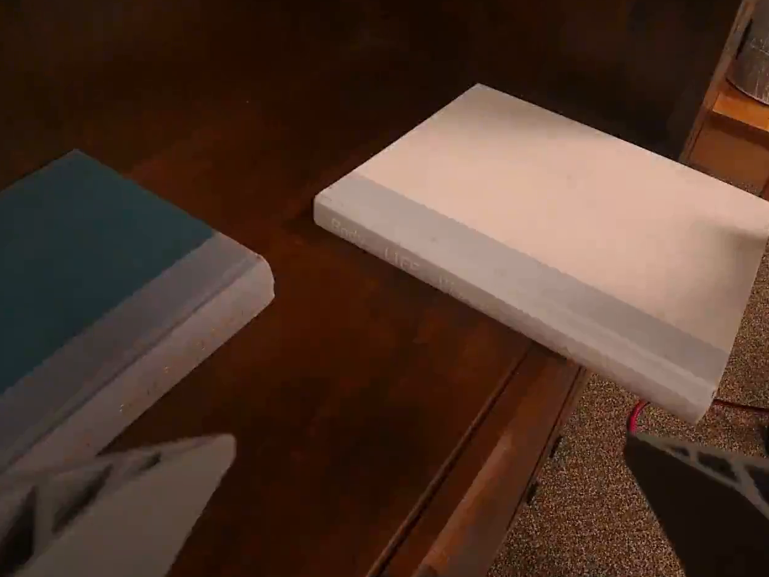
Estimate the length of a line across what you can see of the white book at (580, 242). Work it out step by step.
Real span: about 23.6 cm
Edges: (380, 152), (741, 316)
Span in the image = sqrt((741 - 380)^2 + (316 - 152)^2) = 397 px
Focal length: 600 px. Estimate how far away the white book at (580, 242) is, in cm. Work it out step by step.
Distance = focal length * real span / span in the image = 600 * 23.6 / 397 = 35.7 cm
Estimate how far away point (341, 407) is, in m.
0.276
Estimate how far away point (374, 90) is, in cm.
48.4
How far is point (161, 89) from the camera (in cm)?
37.9
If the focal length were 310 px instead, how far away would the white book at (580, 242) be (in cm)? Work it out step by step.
Distance = focal length * real span / span in the image = 310 * 23.6 / 397 = 18.4 cm
